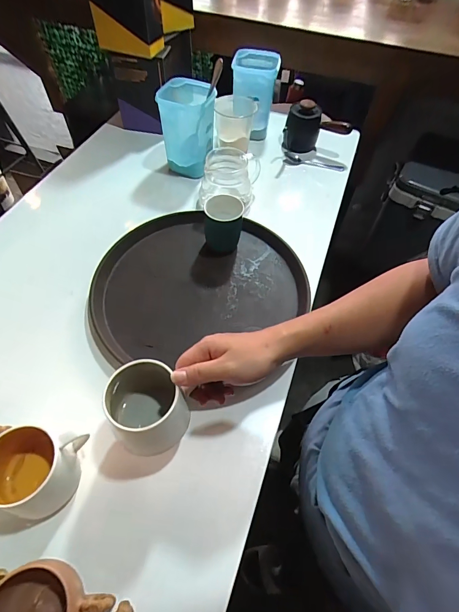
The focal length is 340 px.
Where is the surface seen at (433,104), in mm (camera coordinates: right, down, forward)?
(568, -561, 941)

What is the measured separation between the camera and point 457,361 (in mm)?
208

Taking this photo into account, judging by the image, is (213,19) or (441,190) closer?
(213,19)

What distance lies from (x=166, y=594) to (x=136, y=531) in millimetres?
67

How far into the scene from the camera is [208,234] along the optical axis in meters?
0.602

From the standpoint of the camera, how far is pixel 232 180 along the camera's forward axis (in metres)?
0.645

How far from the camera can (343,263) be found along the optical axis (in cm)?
111.3

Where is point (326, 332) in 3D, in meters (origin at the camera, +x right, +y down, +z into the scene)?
(0.108, 0.029, 0.376)

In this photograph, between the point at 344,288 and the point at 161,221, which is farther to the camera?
the point at 344,288

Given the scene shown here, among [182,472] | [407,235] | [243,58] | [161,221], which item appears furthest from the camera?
[407,235]

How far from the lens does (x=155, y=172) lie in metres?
0.731

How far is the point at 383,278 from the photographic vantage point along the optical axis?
0.404 meters

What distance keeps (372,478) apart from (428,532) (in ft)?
0.220

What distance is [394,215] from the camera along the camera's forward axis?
38.76 inches

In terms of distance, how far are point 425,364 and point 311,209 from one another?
2.573 feet

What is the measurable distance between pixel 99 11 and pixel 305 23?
0.464m

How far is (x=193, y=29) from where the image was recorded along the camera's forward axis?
0.755 m

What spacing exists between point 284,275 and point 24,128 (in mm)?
2558

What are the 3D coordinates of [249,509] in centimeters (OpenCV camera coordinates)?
(2.4, 24.2, 40.2)

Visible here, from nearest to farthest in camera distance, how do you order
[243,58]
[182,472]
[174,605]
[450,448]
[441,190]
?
[450,448] → [174,605] → [182,472] → [243,58] → [441,190]

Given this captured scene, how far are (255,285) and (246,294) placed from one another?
27 mm

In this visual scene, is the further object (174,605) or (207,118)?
(207,118)

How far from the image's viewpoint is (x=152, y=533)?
1.250 ft
